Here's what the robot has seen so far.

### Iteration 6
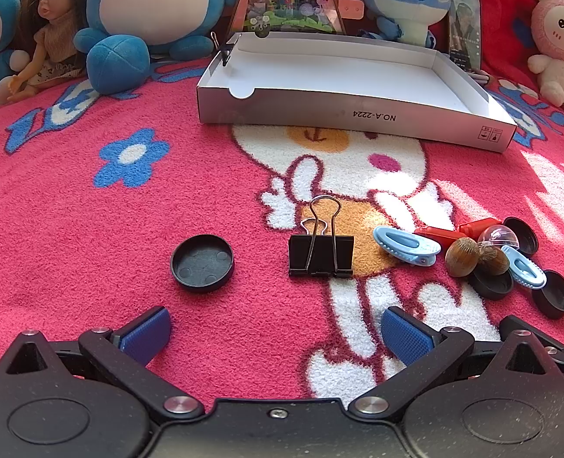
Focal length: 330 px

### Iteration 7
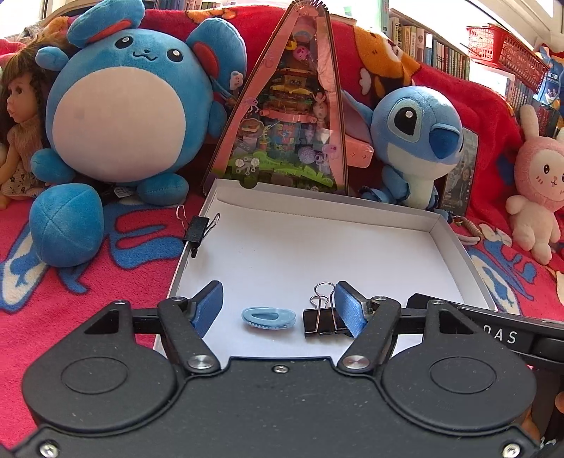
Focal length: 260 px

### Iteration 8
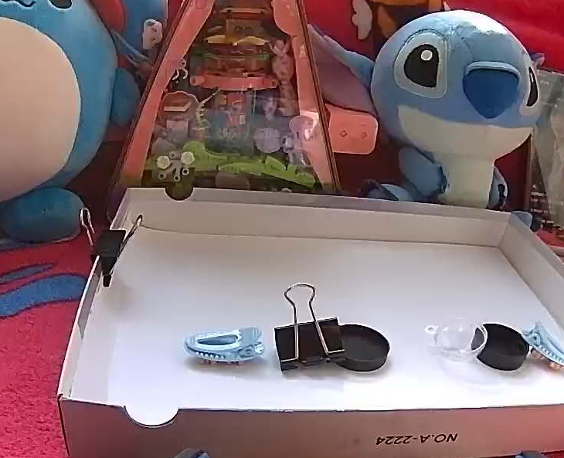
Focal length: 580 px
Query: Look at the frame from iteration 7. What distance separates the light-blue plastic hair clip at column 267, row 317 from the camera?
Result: 18.8 centimeters
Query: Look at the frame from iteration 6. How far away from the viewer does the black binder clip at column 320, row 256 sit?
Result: 16.6 centimeters
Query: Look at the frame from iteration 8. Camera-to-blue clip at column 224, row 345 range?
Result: 28.3 centimeters
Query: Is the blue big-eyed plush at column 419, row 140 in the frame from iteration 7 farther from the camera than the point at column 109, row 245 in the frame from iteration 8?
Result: nope
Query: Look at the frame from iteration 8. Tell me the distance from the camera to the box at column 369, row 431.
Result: 22.3 centimeters
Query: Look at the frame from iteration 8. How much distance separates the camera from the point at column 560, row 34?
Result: 53.2 centimeters
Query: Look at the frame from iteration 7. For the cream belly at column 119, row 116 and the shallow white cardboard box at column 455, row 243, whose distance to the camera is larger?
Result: the shallow white cardboard box
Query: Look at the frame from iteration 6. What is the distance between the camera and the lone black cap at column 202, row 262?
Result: 16.7 centimeters
